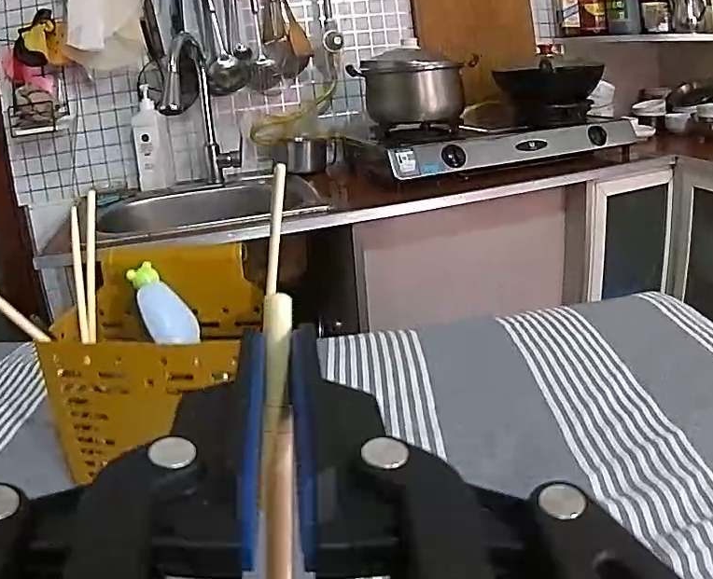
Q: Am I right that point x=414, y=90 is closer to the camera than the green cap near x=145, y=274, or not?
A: no
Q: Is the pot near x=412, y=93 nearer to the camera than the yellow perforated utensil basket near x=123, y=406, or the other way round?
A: the yellow perforated utensil basket
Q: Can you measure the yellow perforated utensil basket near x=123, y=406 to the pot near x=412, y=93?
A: roughly 107.4 centimeters
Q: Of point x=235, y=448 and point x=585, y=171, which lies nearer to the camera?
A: point x=235, y=448
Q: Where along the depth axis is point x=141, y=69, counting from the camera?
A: roughly 135.9 centimeters
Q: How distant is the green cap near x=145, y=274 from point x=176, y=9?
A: roughly 122.1 centimeters
